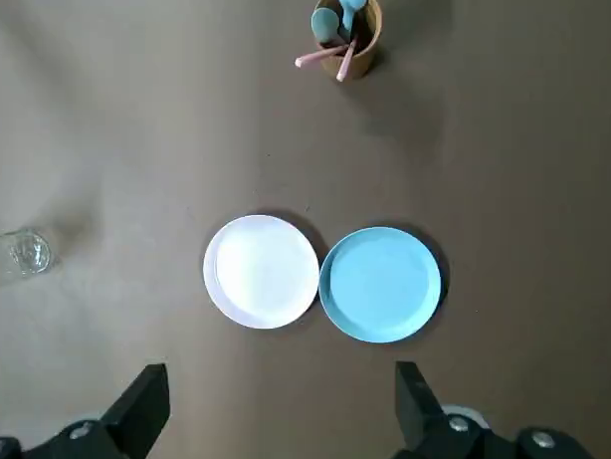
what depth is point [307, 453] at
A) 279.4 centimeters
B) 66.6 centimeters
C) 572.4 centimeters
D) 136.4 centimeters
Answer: B
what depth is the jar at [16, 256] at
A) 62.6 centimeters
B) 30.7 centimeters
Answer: A
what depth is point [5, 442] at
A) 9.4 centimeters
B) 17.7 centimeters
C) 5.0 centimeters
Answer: A
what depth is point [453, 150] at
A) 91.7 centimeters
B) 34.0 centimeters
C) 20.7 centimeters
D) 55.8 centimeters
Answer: D
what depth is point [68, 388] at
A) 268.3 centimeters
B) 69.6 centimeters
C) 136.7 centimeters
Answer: B
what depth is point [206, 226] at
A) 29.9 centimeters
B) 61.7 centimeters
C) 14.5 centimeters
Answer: B
